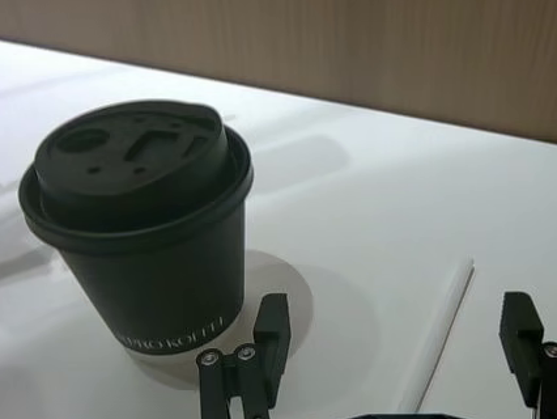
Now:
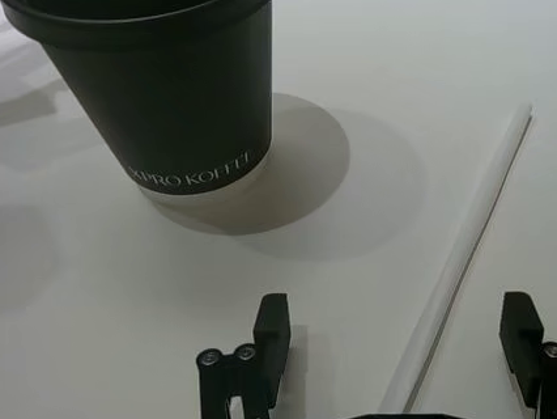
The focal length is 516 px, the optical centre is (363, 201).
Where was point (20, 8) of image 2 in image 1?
[39, 221]
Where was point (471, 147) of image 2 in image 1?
[420, 299]
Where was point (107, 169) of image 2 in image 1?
[95, 328]
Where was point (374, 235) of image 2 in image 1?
[334, 387]
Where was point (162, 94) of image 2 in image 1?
[152, 281]
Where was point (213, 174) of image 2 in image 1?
[191, 338]
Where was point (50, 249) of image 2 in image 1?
[38, 410]
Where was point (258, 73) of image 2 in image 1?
[232, 254]
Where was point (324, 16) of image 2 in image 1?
[294, 174]
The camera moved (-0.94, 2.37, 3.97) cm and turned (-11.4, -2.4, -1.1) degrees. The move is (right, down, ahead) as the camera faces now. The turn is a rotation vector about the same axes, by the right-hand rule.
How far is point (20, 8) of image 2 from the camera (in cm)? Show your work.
Match in image 1: (39, 221)
Lens distortion: small
Corrected for the turn = (39, 221) rotated by (11.4, 2.4, 1.1) degrees = (65, 112)
Shift in y = 112 − 8 = 104 px
Pixels from centre = 112 − 201 = -89 px
Depth = (focal length × move down − pixels from centre × move ahead) ÷ shift = (516 × 2.37 − (-89) × 3.97) ÷ 104 = (1222.92 − (-353.33)) ÷ 104 = 1576.25 ÷ 104 = 15.2 cm
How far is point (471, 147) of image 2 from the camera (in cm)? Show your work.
Match in image 1: (420, 299)
Lens distortion: small
Corrected for the turn = (420, 299) rotated by (11.4, 2.4, 1.1) degrees = (440, 197)
Shift in y = 197 − 147 = 50 px
Pixels from centre = 197 − 201 = -4 px
Depth = (focal length × move down − pixels from centre × move ahead) ÷ shift = (516 × 2.37 − (-4) × 3.97) ÷ 50 = (1222.92 − (-15.88)) ÷ 50 = 1238.8 ÷ 50 = 24.8 cm
